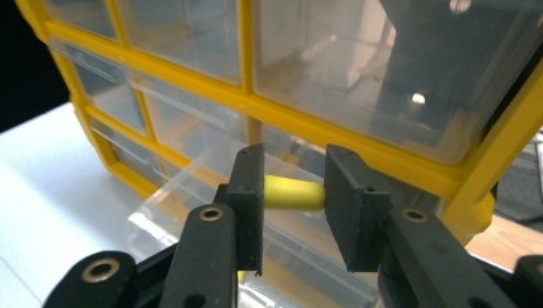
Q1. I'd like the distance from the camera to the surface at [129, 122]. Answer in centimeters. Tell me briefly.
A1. The depth of the surface at [129, 122] is 29.4 centimeters.

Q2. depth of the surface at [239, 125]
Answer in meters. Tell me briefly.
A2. Along the camera's viewing axis, the surface at [239, 125] is 0.186 meters out.

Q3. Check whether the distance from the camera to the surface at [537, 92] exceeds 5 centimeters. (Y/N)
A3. Y

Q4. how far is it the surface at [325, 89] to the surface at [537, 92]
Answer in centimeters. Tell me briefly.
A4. The surface at [325, 89] and the surface at [537, 92] are 7.8 centimeters apart.

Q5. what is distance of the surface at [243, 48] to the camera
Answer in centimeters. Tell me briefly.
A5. From where the picture was taken, the surface at [243, 48] is about 15.2 centimeters away.

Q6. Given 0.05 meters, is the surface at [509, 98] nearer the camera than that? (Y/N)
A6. N

